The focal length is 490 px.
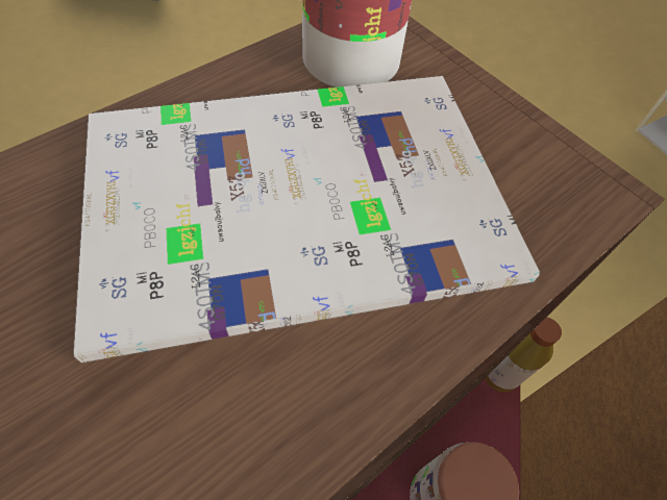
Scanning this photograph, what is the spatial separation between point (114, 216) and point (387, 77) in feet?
0.707

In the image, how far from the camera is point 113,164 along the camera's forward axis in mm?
303

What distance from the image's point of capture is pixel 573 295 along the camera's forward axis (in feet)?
5.434

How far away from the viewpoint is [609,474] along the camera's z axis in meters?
0.854

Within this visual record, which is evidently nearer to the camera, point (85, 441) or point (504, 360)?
point (85, 441)

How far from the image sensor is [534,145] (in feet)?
1.120

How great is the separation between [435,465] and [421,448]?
0.134 meters

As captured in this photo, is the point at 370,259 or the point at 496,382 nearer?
the point at 370,259

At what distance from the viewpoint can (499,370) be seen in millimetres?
618

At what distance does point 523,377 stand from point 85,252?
52.1cm

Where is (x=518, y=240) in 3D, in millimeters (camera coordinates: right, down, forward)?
(108, -6, 287)

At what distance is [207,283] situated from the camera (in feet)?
0.860

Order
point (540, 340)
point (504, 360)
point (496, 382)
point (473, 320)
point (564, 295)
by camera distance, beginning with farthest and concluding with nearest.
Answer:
point (496, 382)
point (504, 360)
point (540, 340)
point (564, 295)
point (473, 320)

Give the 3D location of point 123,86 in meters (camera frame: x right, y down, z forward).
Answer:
(-0.893, -0.694, 2.090)

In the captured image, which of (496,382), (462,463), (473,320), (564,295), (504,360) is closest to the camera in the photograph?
(473,320)

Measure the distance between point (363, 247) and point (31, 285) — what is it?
18.2cm

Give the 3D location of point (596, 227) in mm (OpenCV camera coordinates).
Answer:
(164, -14, 306)

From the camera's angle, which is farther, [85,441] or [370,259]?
[370,259]

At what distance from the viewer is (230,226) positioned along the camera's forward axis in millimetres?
282

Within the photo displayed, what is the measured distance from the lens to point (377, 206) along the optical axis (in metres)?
0.295

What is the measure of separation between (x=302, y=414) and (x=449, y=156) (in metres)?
0.185

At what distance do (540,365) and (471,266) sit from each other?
35.4 centimetres

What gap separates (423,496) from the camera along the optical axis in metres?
0.511
